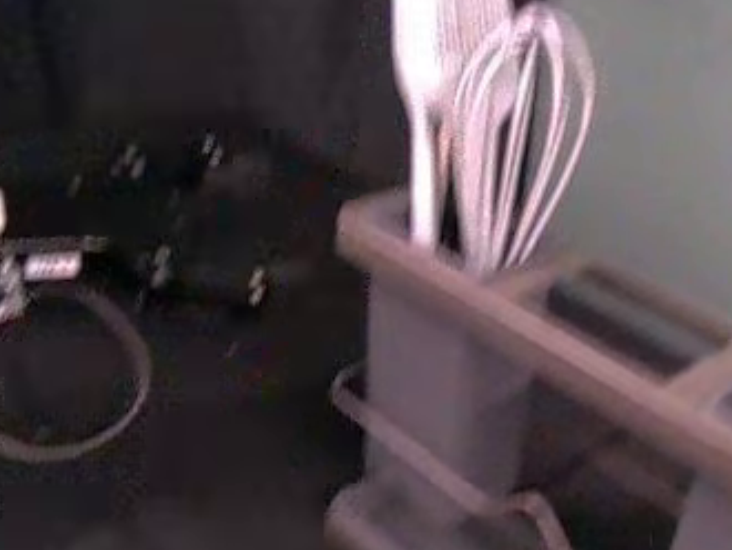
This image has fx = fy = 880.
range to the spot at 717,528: 9.6 inches
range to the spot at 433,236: 13.3 inches
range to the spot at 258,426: 18.8 inches
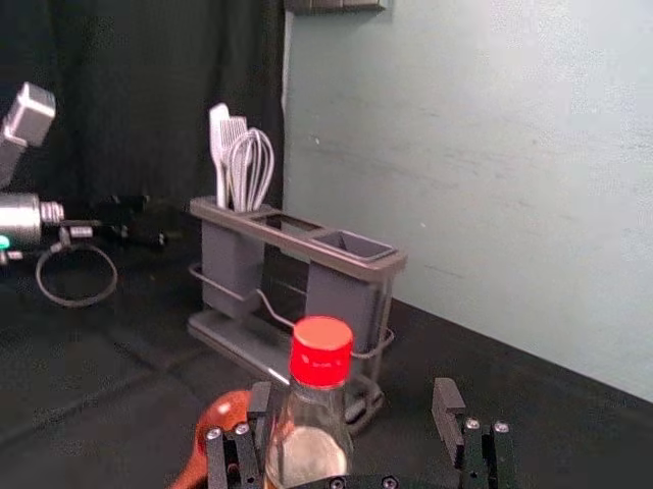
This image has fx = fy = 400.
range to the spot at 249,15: 37.2 inches
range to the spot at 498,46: 28.6 inches
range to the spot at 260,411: 5.6 inches
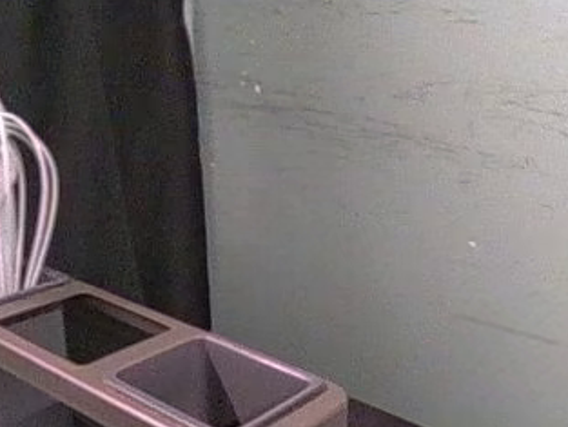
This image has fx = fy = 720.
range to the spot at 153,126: 39.1 inches
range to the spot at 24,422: 13.5 inches
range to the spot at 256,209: 39.0 inches
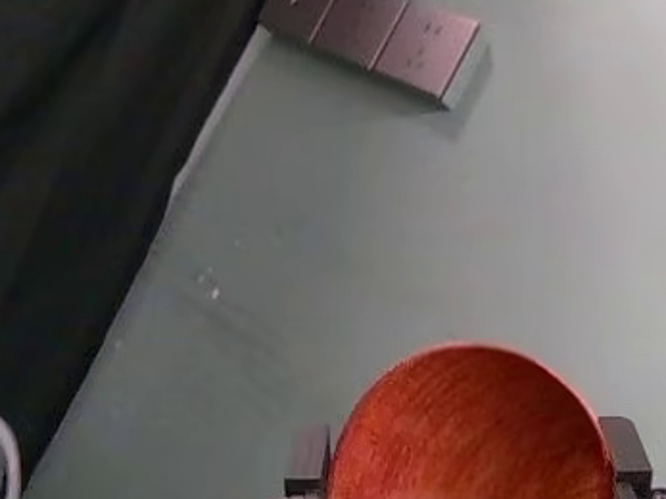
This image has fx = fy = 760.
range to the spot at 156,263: 36.0 inches
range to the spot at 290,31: 33.1 inches
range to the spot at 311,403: 30.8 inches
